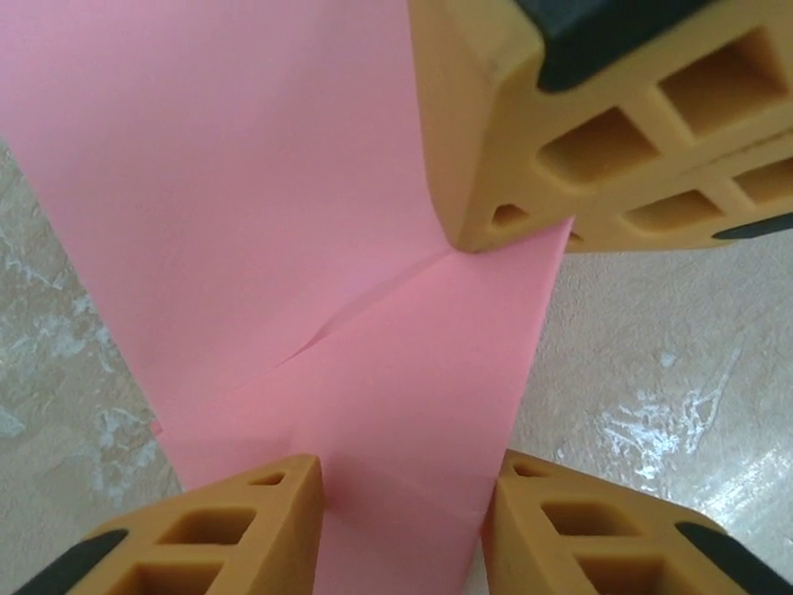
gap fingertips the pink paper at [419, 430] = 9 millimeters
